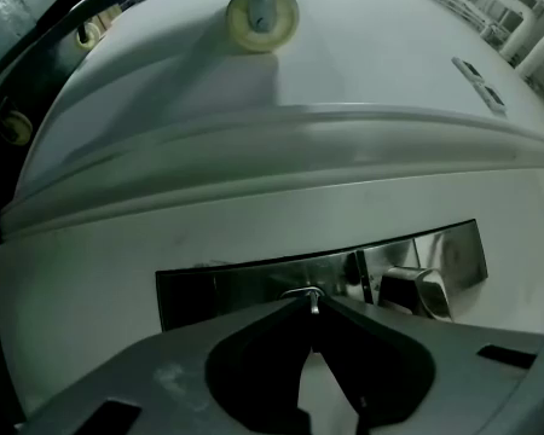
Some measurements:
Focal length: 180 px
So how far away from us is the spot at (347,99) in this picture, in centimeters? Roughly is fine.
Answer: 22
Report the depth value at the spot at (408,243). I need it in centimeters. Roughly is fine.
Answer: 12
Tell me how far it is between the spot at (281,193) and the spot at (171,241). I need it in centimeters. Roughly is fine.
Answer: 11
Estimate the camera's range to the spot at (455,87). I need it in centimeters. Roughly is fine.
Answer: 21
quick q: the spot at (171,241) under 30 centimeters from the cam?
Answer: Yes.
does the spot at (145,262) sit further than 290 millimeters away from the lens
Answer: No.
